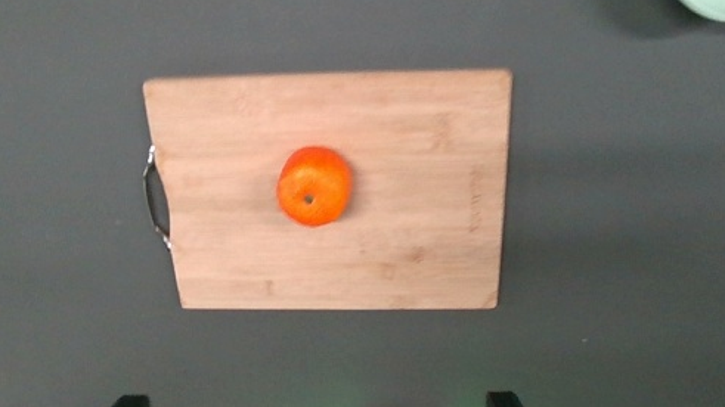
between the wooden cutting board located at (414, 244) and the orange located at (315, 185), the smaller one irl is the orange.
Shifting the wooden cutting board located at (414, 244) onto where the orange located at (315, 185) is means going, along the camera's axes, 0.09m left, 0.05m up and 0.07m back.
